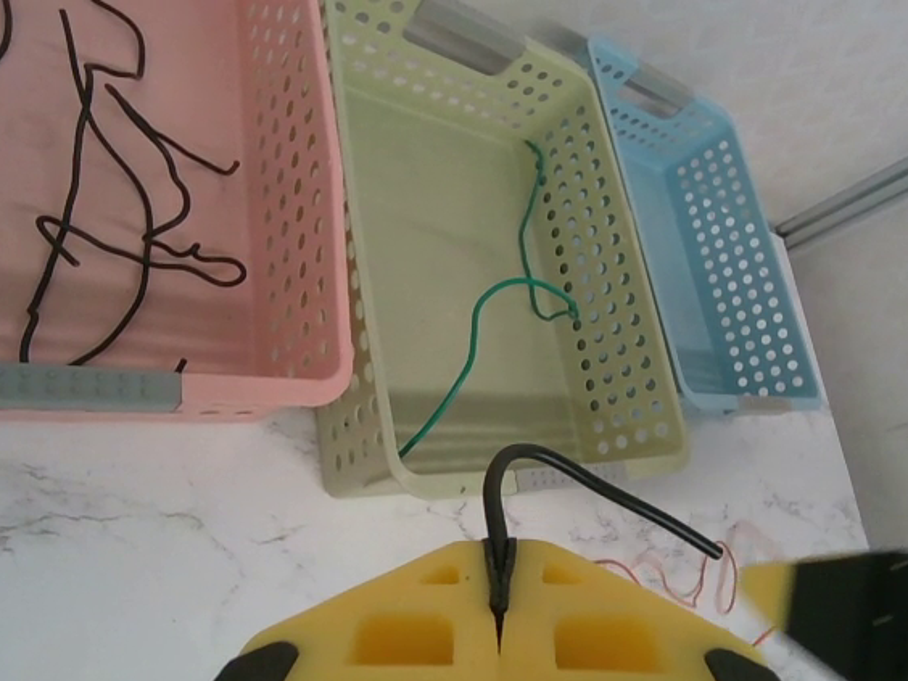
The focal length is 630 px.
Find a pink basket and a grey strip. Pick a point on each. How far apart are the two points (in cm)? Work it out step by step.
Pink basket: at (234, 87), depth ≈ 35.1 cm
Grey strip: at (12, 387), depth ≈ 18.0 cm
Gap in the image plane ≈ 16.8 cm
Depth gap = 35.1 − 18.0 = 17.1 cm
Total distance = √(gap in the image plane² + depth gap²) = √(16.8² + 17.1²) = 24.0 cm
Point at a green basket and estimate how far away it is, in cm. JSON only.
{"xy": [435, 129], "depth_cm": 44.8}
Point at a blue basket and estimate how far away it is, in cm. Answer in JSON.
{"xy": [739, 350], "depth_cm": 57.6}
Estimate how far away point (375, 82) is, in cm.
40.9
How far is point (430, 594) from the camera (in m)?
0.075
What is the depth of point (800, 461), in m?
0.648
